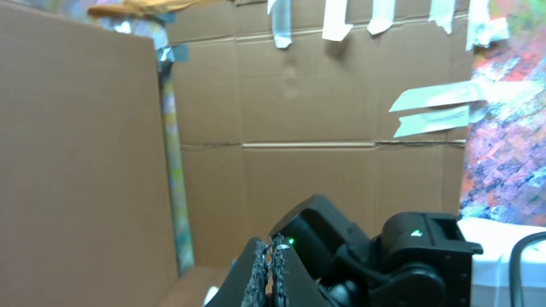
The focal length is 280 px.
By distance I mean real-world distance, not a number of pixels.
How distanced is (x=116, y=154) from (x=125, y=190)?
9.5cm

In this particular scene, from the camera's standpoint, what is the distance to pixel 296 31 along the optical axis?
0.729m

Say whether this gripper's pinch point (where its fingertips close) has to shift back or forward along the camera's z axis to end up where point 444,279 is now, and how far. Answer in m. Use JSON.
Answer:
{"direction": "forward", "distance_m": 0.110}

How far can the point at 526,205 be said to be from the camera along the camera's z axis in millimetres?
707

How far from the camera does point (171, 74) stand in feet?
2.761

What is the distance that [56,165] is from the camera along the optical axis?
51.5 cm

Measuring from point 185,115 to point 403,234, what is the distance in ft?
2.496

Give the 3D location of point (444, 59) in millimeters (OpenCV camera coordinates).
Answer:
(412, -228, 662)

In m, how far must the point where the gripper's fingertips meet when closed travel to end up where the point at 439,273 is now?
0.176

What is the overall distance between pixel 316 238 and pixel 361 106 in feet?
1.834

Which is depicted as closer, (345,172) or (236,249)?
(345,172)

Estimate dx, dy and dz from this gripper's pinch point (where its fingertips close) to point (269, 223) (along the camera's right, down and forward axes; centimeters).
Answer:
(-1.4, 18.7, 78.0)

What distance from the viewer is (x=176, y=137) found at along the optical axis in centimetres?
88.5

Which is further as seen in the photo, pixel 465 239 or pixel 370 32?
pixel 370 32

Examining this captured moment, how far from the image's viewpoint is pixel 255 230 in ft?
2.927

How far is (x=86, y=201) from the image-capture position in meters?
0.579

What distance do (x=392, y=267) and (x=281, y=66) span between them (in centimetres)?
63.8

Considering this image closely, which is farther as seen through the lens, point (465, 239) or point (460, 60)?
point (460, 60)

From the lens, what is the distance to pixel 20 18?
0.449 meters

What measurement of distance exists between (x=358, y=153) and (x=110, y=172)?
624 millimetres

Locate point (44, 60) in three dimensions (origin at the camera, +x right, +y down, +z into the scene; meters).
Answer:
(-0.405, -0.166, 0.485)

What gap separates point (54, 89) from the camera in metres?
0.504

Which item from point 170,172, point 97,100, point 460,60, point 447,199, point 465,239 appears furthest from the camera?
point 170,172

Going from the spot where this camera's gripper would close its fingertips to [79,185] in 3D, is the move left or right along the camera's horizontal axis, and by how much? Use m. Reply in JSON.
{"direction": "left", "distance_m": 0.397}

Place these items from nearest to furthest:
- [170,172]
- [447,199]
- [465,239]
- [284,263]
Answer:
[284,263] → [465,239] → [447,199] → [170,172]

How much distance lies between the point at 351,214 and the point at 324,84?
0.377m

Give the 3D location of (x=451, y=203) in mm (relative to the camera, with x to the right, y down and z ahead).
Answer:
(474, 132, 733)
